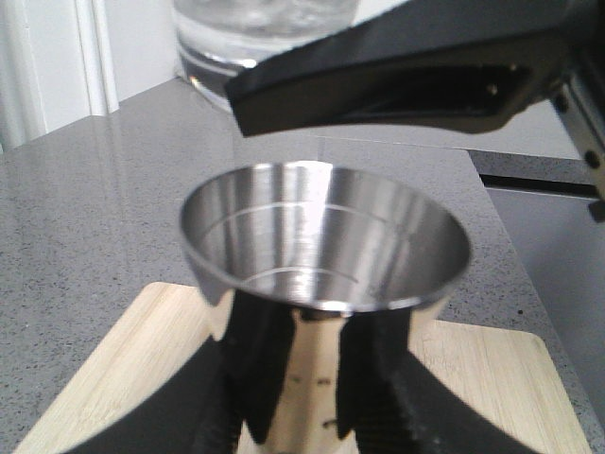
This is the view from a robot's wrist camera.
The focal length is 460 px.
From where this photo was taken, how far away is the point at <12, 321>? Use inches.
12.5 in.

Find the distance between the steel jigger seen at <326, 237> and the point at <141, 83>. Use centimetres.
87.1 cm.

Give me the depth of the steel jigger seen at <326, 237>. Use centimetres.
13.3 cm.

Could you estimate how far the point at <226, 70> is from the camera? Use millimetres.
124 mm.

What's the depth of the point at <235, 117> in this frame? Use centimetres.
11.4 cm.

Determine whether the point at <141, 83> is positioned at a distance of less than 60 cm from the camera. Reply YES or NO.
NO.

